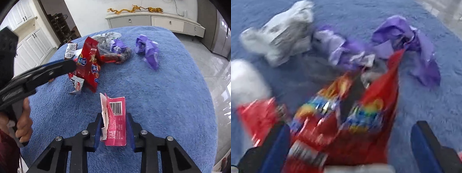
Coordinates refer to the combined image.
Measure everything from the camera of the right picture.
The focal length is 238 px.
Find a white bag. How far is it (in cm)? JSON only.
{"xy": [281, 33], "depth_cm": 18.8}
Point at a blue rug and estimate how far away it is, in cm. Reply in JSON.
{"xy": [451, 87], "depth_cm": 24.0}
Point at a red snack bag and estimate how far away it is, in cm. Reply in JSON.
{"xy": [347, 126], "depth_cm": 13.9}
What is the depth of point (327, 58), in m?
0.226
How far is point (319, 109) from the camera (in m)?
0.150
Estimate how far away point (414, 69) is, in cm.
24.6
